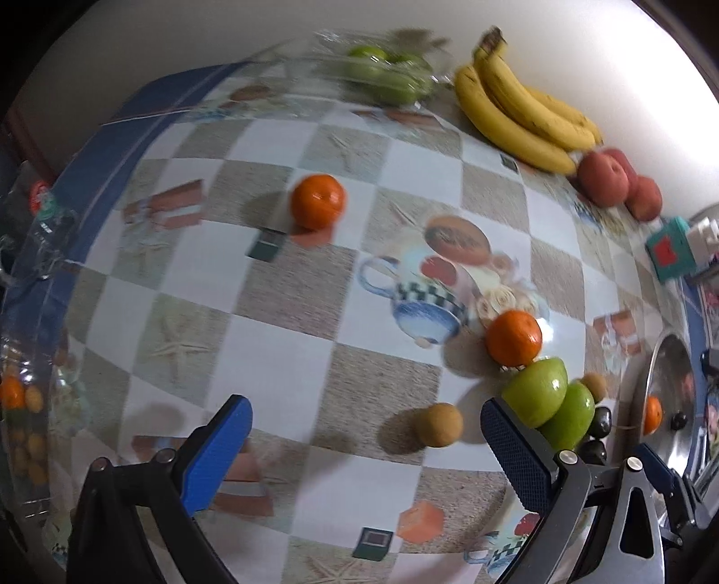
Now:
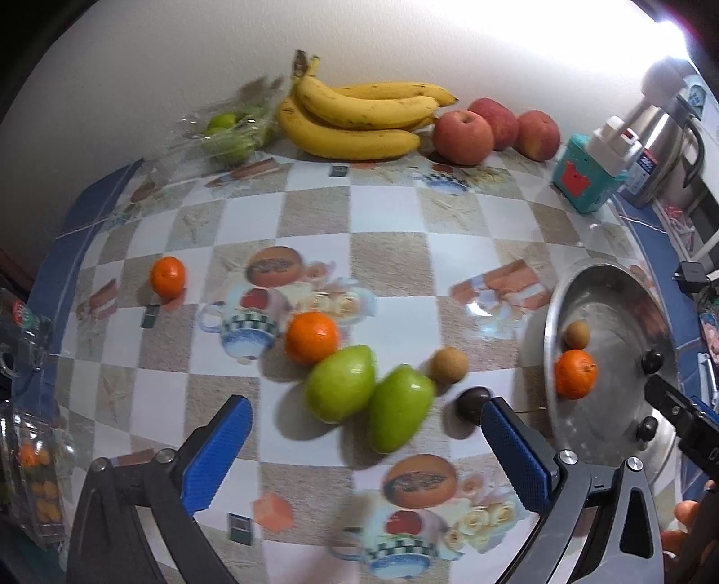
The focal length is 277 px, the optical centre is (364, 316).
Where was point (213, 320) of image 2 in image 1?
[382, 280]
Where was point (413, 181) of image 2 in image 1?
[568, 205]
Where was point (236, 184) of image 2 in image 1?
[398, 126]
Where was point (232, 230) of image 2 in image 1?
[401, 177]
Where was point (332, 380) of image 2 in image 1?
[552, 389]
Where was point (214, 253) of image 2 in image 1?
[379, 195]
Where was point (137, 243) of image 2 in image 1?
[247, 145]
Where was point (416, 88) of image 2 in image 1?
[580, 118]
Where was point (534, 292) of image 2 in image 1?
[633, 340]
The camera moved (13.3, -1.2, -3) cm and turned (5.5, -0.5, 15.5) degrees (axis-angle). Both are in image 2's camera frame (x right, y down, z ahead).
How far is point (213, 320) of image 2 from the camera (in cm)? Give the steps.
Same point in image 1: (382, 280)
Lens distortion: too large to triangulate
Depth ≈ 20.4 cm
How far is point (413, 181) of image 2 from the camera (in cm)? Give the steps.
Same point in image 1: (568, 205)
Lens distortion: too large to triangulate
Depth ≈ 25.9 cm
